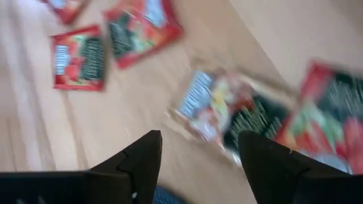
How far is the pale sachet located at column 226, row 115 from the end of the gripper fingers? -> ~1.2 inches
